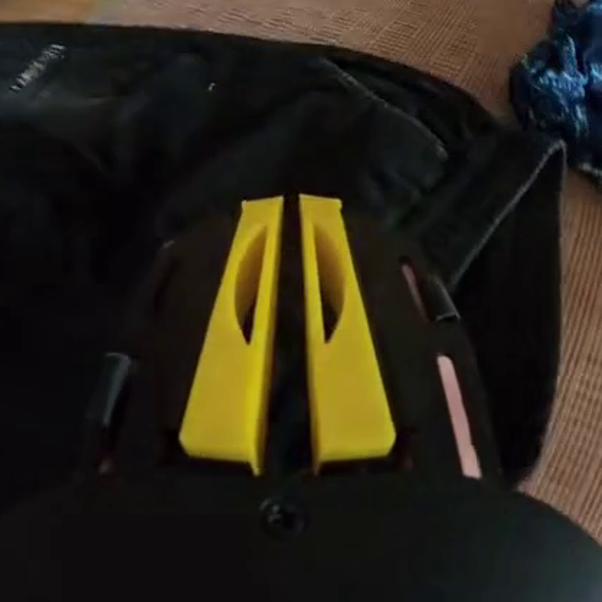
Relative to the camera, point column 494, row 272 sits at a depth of 12.2in.
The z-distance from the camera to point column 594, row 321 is 12.6in.
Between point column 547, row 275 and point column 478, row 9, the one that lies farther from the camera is point column 478, row 9.
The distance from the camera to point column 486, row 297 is 12.1in.
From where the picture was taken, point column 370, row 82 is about 15.6in away.
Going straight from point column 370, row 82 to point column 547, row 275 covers 10.7in.
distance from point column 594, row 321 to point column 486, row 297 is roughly 4.9in
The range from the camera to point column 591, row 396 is 11.8in.
